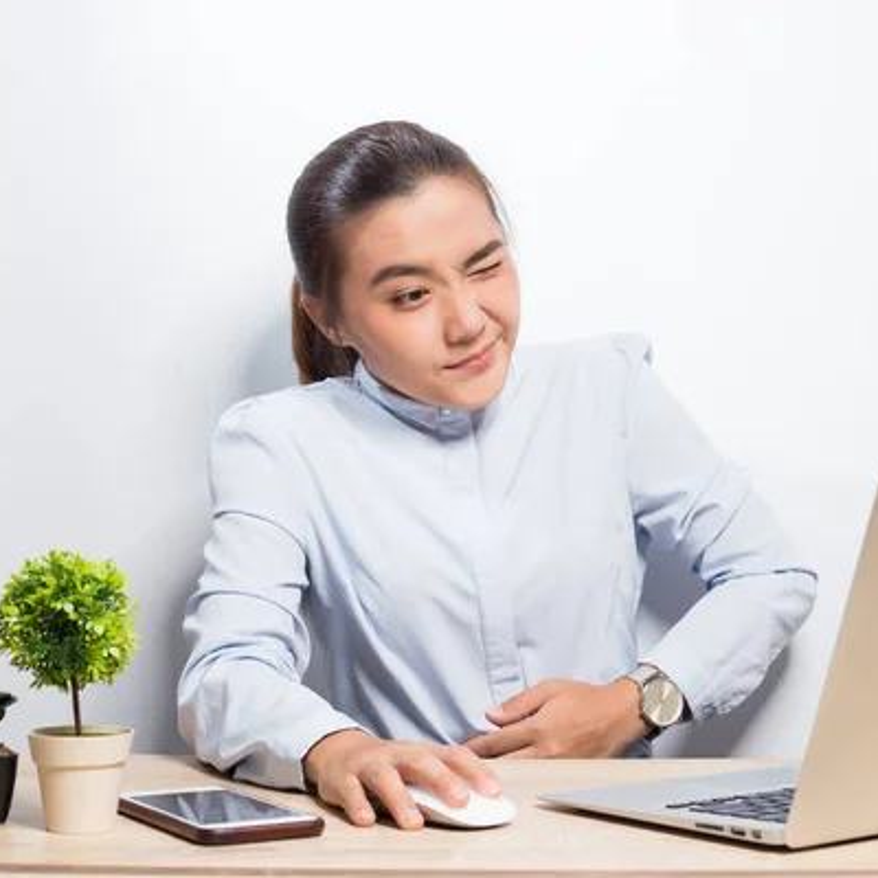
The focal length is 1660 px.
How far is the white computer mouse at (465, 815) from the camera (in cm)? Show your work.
Opposite edges: (415, 804), (516, 814)
Actual size across the view ≈ 6.7 cm
Size in the image = √((516 − 415)² + (814 − 804)²) = 101 px
Distance from the camera = focal length × actual size / size in the image = 1660 × 6.7 / 101 = 110.1 cm
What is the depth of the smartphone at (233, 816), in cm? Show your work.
Opposite edges: (124, 816), (318, 816)
Actual size across the view ≈ 12.7 cm
Size in the image = 318 − 124 = 194 px
Distance from the camera = focal length × actual size / size in the image = 1660 × 12.7 / 194 = 108.7 cm
